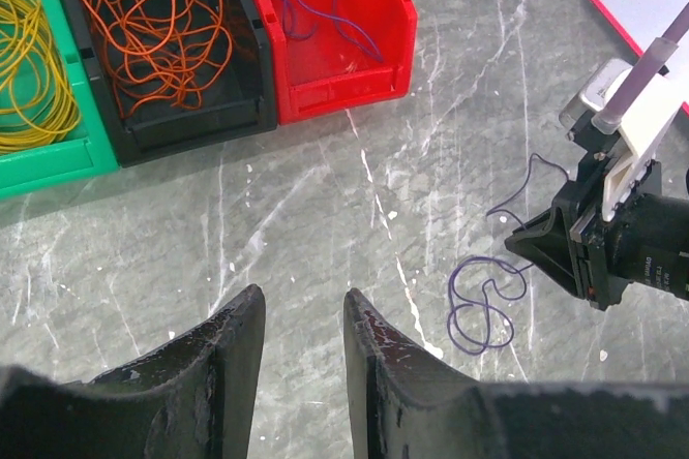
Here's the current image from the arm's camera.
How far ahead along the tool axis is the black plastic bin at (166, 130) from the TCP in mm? 177mm
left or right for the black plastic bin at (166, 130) left
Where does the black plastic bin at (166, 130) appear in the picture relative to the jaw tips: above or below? above
